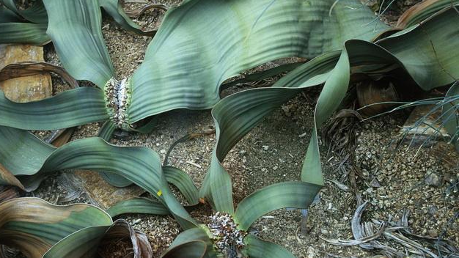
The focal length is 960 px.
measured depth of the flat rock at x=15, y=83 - 2.65 m
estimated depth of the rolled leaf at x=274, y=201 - 2.19 m
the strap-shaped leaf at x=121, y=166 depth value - 2.35 m
